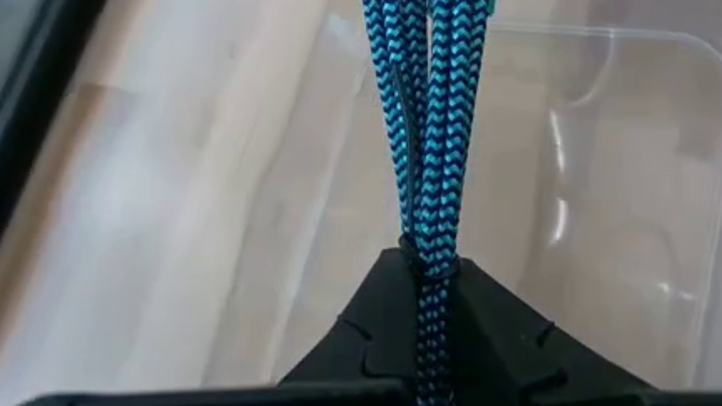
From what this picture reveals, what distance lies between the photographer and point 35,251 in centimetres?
24.8

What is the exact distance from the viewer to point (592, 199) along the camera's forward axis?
15.3cm

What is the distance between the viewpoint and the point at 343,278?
0.591 feet

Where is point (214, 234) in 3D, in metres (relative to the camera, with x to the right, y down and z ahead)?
(-0.055, 0.012, 0.208)

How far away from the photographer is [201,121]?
22.8cm

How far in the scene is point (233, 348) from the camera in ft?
0.63

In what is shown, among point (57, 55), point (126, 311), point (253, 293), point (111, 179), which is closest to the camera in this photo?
point (253, 293)

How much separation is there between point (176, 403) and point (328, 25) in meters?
0.20

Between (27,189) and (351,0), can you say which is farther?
(27,189)

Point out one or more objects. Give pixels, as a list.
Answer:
- clear plastic bin (684, 131)
- coiled blue braided USB cable (430, 64)

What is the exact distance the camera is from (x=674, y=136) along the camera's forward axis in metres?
0.15

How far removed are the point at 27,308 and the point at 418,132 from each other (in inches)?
8.44

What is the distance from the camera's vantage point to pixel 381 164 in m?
0.19

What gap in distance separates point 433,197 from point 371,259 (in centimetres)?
8.2

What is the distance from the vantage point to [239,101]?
22.2cm

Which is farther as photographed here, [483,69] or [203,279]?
[203,279]

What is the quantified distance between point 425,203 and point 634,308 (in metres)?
0.08

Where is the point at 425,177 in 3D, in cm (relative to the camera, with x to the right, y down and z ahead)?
(1.2, -0.5, 9.9)
